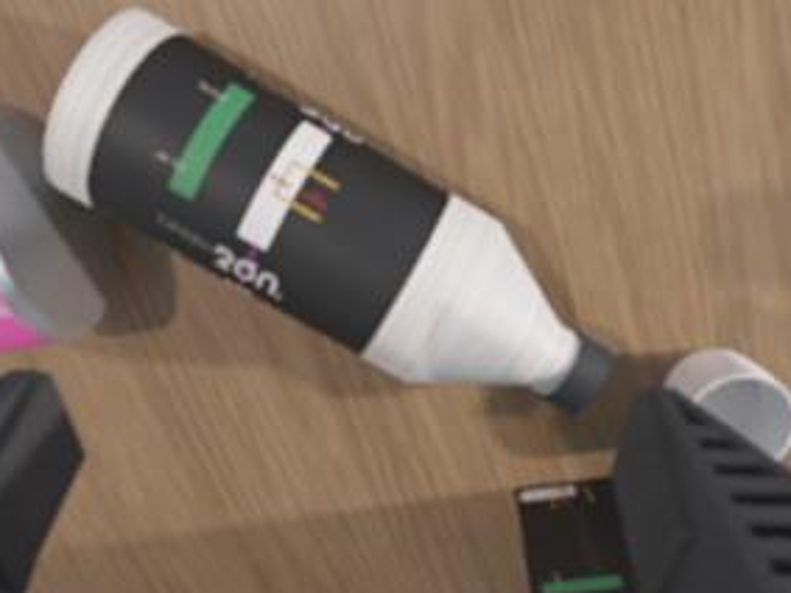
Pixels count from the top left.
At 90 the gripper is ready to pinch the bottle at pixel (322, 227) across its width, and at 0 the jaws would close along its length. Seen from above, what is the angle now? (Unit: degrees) 29°
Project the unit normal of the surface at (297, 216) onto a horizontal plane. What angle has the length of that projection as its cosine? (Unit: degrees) 78°
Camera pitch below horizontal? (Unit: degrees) 75°
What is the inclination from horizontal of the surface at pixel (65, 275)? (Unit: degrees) 90°
